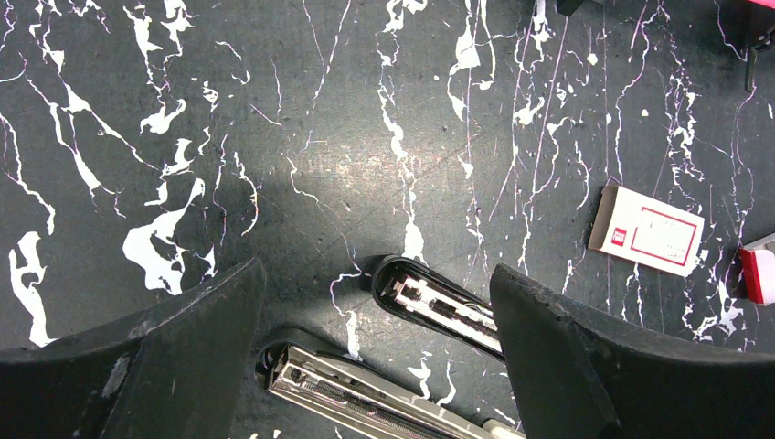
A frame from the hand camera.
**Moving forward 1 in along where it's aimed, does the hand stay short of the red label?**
Yes.

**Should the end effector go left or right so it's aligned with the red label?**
Confirmed: right.

